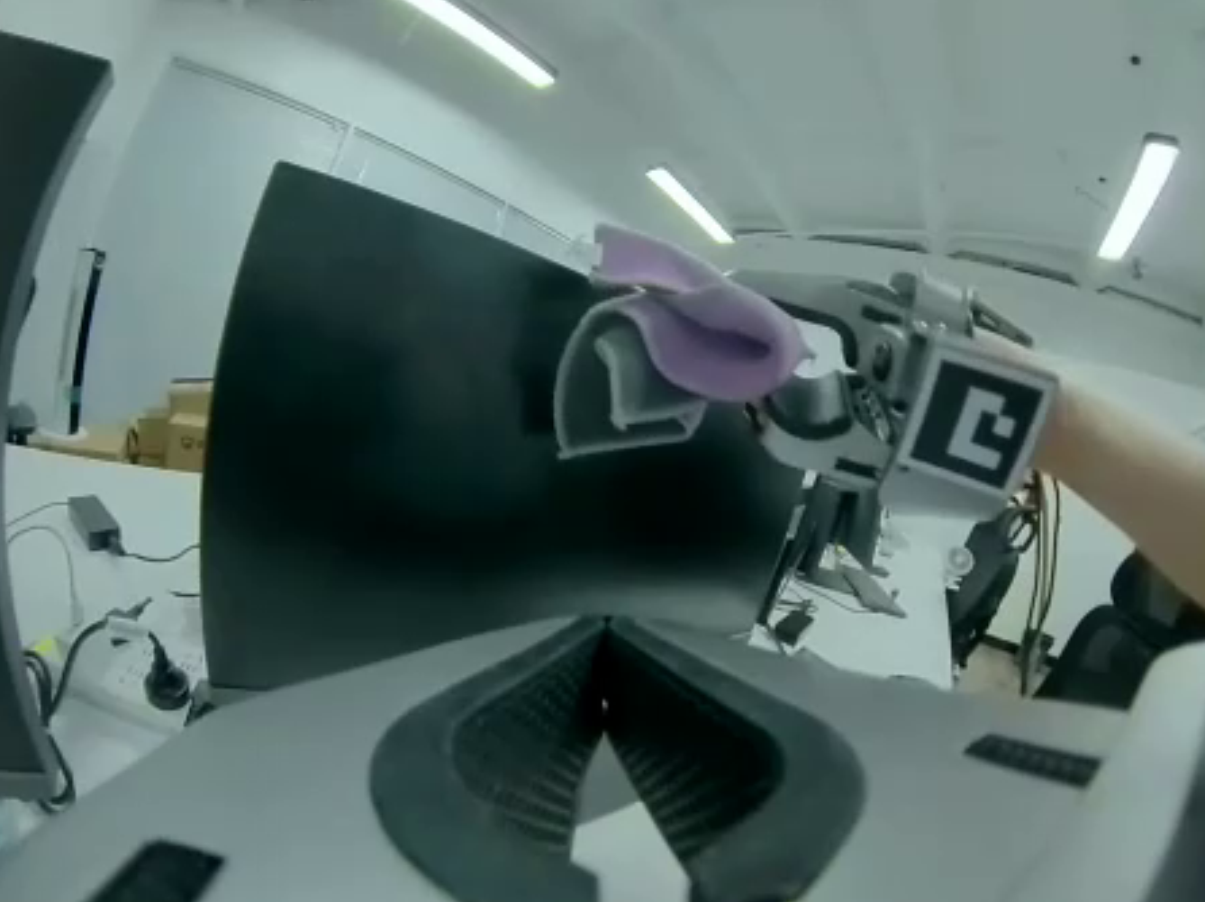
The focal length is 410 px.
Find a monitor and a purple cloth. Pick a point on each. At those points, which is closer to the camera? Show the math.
Monitor: at (390, 503), depth ~ 22.1 cm
Purple cloth: at (720, 338), depth ~ 19.4 cm
Comparison: 19.4 < 22.1
Closer: purple cloth
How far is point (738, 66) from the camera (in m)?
2.275
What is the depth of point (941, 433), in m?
0.137
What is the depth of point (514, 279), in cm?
23.9
